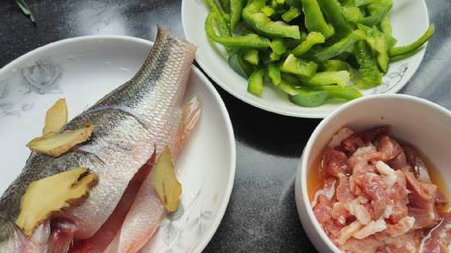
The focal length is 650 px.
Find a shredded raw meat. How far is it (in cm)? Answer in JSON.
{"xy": [384, 204], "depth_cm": 40.6}
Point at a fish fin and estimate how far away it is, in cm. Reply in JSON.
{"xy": [56, 250], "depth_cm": 40.0}
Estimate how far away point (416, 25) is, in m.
0.526
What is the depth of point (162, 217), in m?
0.448
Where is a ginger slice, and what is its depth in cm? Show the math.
Location: (53, 196)
Edge pixels: (15, 221), (94, 173)
Size in the image = √((94 − 15)² + (221 − 173)²) = 92 px
Physical size ≈ 5.7 cm
Distance = focal length × physical size ÷ size in the image = 650 × 5.7 ÷ 92 = 40.3 cm
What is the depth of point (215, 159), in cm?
46.6
